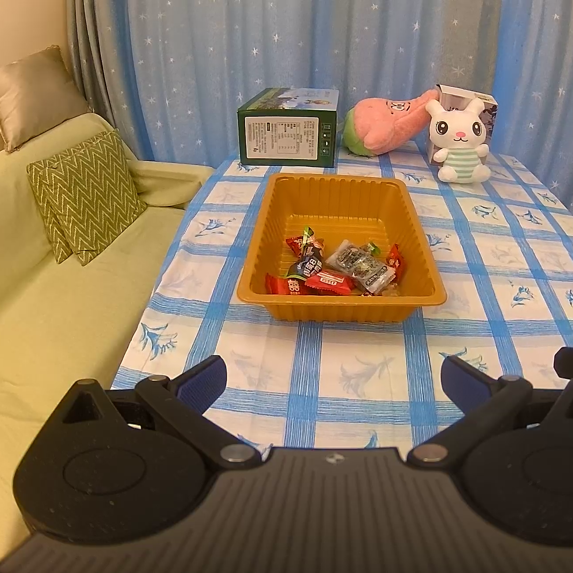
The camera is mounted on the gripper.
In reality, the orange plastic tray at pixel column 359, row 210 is 21.3cm wide.
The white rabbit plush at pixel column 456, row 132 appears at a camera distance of 58.9cm.
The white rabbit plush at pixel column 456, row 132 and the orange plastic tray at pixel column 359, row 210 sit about 28.6cm from each other.
